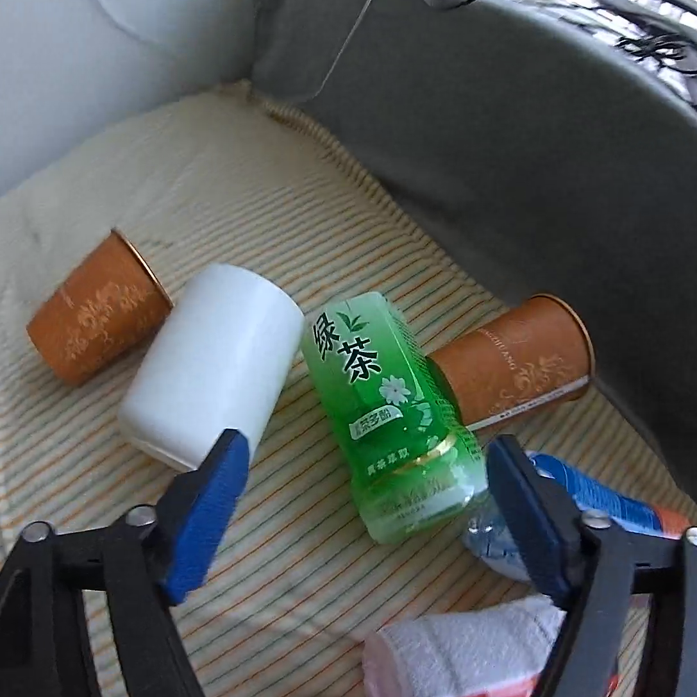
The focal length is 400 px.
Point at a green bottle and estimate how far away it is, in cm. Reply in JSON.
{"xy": [417, 463], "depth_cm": 15.4}
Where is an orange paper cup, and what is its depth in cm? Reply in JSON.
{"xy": [110, 302], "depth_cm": 18.7}
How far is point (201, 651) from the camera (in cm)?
14.0
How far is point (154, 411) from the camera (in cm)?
14.6
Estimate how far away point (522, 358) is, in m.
0.20
